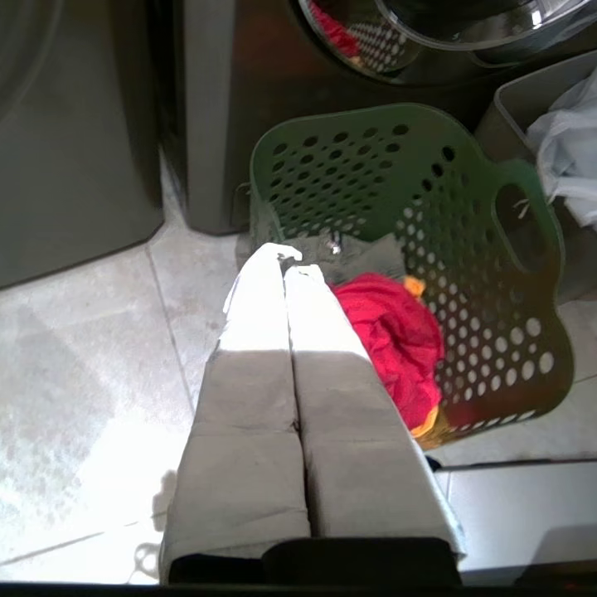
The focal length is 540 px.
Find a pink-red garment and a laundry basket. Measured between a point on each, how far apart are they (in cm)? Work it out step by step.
Pink-red garment: at (392, 320), depth ≈ 65.2 cm
Laundry basket: at (370, 172), depth ≈ 72.8 cm
Offset across the image ≈ 19.6 cm
Depth offset = 72.8 - 65.2 = 7.6 cm
Distance = √(offset across the image² + depth offset²) = √(19.6² + 7.6²) = 21.0 cm
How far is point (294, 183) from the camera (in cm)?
70.9
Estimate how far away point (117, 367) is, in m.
0.80
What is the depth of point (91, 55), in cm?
52.9
